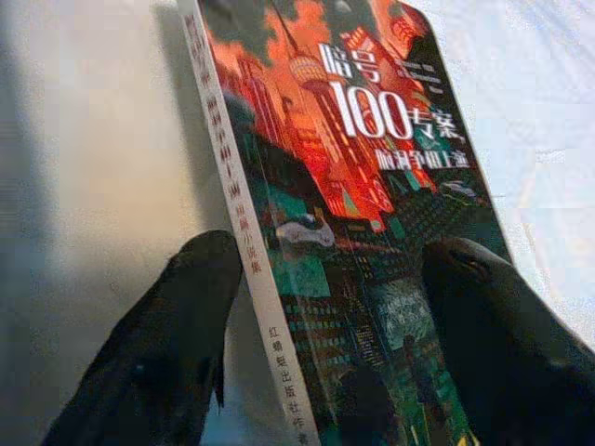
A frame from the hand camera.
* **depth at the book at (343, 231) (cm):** 12
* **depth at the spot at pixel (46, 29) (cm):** 13
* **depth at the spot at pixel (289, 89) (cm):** 13
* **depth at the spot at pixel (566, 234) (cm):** 21
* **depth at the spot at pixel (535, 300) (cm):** 7
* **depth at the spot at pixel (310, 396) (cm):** 10
